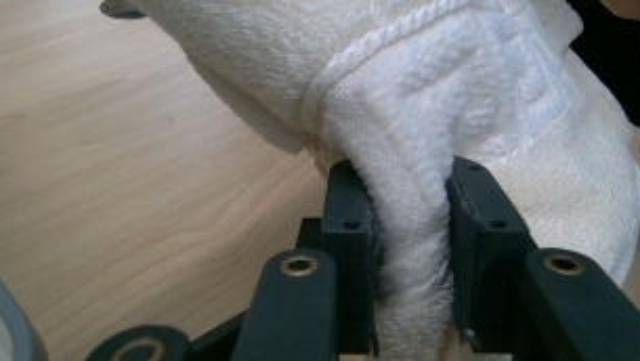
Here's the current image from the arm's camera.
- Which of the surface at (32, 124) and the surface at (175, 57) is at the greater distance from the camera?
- the surface at (175, 57)
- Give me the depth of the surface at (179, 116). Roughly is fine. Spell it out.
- thirty-four centimetres
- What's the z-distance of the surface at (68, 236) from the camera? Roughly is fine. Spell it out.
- twenty-six centimetres
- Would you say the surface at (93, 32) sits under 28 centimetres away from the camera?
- no
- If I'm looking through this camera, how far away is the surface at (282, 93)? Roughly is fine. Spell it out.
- nine centimetres
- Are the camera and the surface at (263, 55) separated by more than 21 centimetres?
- no
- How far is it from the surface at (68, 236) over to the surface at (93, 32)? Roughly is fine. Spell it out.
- twenty-two centimetres
